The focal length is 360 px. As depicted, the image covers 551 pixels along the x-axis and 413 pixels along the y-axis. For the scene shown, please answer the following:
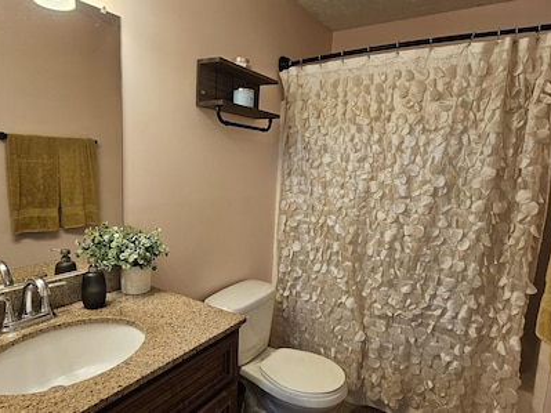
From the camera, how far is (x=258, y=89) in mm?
2013

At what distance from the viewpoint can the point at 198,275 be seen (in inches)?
70.8

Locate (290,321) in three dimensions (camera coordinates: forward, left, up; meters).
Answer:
(2.28, -0.09, -0.71)

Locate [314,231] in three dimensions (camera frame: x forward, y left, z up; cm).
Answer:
(215, -22, -15)

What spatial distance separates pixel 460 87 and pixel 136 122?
4.74 ft

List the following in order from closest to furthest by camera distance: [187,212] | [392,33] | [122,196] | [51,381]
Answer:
1. [51,381]
2. [122,196]
3. [187,212]
4. [392,33]

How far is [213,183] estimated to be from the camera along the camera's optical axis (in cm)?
182

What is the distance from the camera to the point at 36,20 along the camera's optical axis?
3.78 feet

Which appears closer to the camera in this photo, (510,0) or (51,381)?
(51,381)

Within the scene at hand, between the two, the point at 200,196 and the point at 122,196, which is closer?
the point at 122,196

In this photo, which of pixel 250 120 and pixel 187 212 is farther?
pixel 250 120

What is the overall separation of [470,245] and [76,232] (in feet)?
5.63

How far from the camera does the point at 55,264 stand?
1273 millimetres

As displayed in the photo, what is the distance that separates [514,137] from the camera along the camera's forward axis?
5.52 ft

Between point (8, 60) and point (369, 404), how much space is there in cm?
236

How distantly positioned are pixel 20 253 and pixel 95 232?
0.79ft

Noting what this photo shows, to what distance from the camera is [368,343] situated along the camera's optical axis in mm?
2045

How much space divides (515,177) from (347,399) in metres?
1.52

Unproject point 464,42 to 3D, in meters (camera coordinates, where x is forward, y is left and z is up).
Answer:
(1.80, -0.90, 0.79)

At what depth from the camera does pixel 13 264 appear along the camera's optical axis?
1.16 metres

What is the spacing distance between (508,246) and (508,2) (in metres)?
1.41

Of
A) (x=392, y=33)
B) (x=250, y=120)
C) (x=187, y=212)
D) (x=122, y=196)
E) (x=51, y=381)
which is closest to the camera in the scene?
(x=51, y=381)

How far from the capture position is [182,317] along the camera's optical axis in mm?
1238
